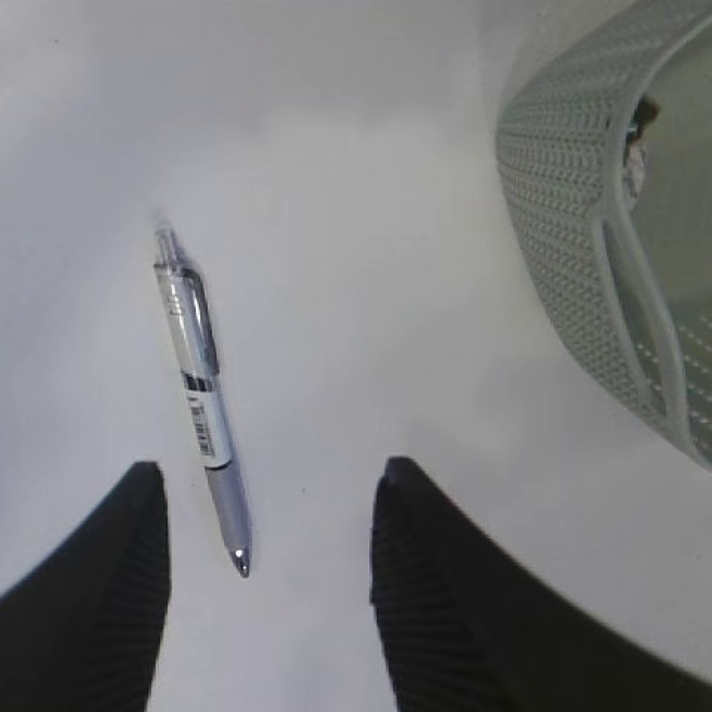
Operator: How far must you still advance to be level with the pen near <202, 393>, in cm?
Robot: 14.3 cm
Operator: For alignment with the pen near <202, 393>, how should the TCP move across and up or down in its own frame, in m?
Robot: left by 0.023 m and down by 0.065 m
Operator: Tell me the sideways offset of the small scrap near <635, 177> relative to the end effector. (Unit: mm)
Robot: right by 147 mm
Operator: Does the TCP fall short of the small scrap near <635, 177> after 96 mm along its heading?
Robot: yes
